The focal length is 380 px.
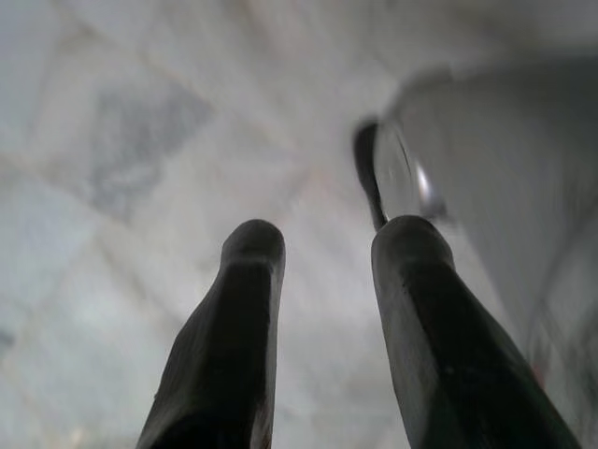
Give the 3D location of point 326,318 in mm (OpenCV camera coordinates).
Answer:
(39, 153, 610)

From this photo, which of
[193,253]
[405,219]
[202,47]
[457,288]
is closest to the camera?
[457,288]

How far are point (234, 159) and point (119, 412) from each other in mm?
481

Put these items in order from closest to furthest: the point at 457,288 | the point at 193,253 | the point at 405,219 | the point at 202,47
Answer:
the point at 457,288 → the point at 405,219 → the point at 202,47 → the point at 193,253

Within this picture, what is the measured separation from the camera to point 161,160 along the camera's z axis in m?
0.571

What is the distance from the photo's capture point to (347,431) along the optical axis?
0.646 metres

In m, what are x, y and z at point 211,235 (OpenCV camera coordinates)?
(-0.140, 0.019, 0.591)

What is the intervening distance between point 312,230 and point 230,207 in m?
0.130

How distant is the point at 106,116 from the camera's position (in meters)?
0.562

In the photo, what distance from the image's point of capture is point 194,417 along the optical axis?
0.202 ft

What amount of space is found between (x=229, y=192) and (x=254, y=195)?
3.8 centimetres

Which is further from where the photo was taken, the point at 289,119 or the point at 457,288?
the point at 289,119

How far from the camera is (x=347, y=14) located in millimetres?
524

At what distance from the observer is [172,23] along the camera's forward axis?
21.02 inches

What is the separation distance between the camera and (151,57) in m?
0.543

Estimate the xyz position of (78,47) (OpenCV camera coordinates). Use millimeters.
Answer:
(-321, -252, 545)

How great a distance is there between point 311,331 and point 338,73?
1.295 ft

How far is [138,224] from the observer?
0.593 m

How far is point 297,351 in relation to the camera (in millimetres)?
622

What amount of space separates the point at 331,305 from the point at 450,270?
546mm

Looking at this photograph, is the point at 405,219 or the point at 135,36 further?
the point at 135,36

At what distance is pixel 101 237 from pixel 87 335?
0.173 metres

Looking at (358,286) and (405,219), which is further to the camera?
(358,286)
